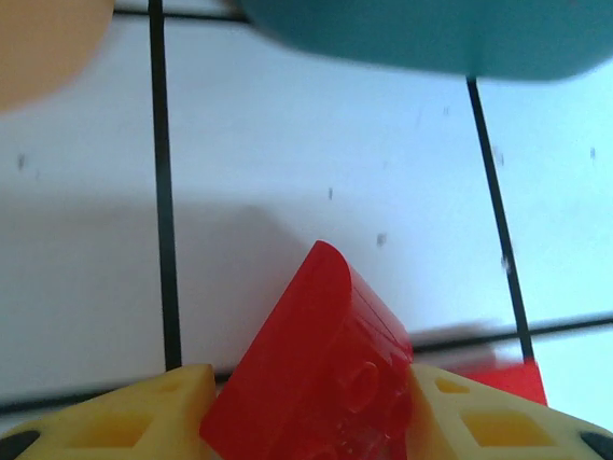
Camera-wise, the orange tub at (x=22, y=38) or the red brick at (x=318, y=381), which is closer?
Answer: red brick
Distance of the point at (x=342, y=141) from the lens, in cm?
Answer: 12.5
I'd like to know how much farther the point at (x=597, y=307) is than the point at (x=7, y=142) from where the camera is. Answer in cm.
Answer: 3.4
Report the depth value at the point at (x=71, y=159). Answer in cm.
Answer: 10.5
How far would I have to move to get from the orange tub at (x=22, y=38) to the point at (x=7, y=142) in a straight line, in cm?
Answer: 2.6
